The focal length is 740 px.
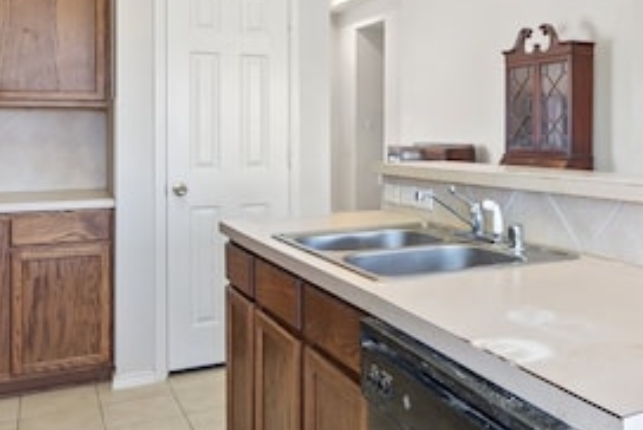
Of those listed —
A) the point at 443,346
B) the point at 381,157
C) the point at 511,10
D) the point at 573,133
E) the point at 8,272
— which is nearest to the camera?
the point at 443,346

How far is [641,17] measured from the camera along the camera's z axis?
4543 mm

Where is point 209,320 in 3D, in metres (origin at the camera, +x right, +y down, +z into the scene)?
(-0.53, 0.51, 3.98)

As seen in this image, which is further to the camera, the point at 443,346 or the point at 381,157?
the point at 381,157

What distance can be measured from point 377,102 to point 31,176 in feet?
19.1

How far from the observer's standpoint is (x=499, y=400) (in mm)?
1074

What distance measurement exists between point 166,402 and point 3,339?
2.55 ft

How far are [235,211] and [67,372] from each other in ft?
3.39

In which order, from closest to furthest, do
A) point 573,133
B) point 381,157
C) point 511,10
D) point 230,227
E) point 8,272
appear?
1. point 230,227
2. point 8,272
3. point 573,133
4. point 511,10
5. point 381,157

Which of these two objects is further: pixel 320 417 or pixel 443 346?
pixel 320 417

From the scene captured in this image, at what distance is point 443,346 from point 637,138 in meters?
3.94

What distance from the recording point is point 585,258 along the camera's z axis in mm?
1832

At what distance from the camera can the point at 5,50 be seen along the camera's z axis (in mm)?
3864

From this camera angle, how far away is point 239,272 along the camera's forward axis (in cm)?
253

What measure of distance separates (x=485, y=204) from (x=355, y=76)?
7.56m

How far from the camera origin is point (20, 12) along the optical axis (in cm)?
385

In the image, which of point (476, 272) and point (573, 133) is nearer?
point (476, 272)

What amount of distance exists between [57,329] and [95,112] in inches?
47.9

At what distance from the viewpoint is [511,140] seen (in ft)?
18.0

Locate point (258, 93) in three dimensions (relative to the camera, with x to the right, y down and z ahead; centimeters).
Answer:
(-31, -64, 395)

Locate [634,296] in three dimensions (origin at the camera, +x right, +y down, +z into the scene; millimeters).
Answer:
(632, 169, 1430)

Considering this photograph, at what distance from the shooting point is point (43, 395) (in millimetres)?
3816

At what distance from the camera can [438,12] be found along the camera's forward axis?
6.95 m
